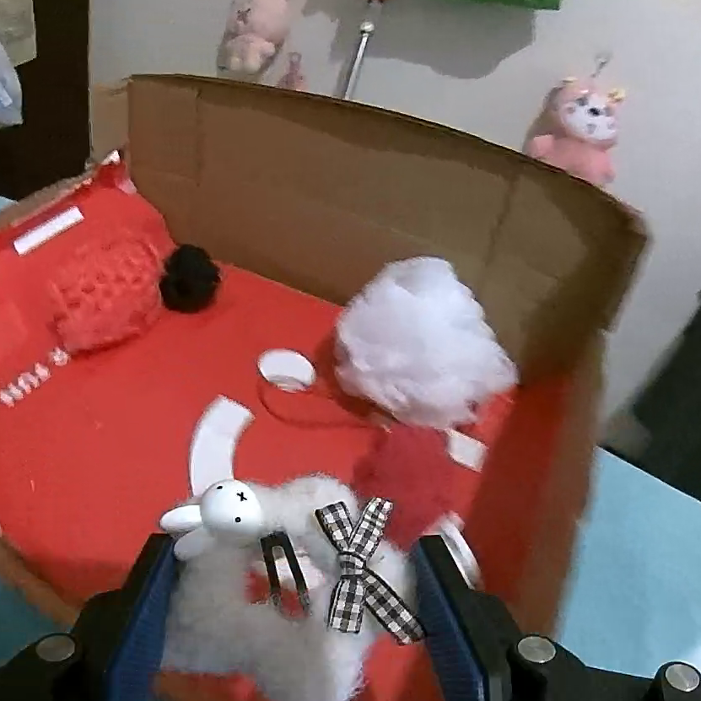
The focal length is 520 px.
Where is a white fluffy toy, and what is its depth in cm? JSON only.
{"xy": [263, 628], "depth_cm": 10.1}
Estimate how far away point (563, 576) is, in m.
0.138
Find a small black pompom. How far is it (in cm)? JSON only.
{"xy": [189, 277], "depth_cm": 31.5}
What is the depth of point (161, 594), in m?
0.099
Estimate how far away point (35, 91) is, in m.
1.171
